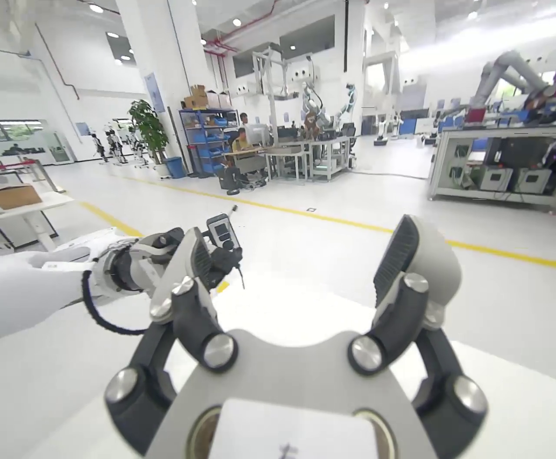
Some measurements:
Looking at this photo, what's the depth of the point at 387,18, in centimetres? 534.8
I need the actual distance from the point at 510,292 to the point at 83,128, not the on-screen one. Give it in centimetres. 892.8
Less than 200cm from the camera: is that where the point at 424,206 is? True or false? False.
